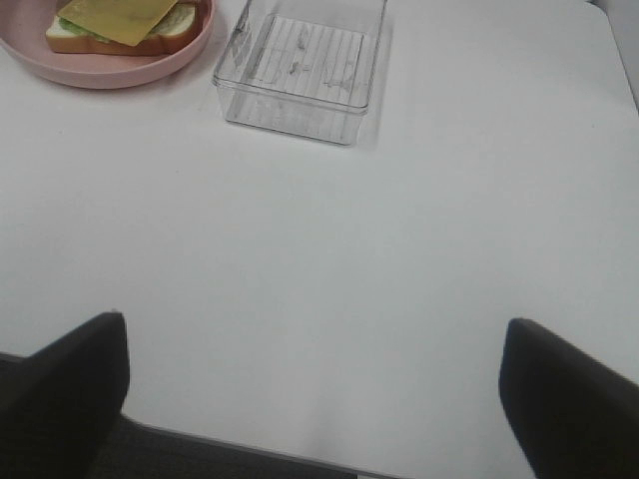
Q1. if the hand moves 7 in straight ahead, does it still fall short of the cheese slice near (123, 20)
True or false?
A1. True

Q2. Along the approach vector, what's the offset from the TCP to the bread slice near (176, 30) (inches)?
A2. 16.1 in

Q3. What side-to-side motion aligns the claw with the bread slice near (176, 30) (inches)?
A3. Left by 5.0 in

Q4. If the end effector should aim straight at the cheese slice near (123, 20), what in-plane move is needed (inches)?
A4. Left by 6.8 in / up by 3.2 in

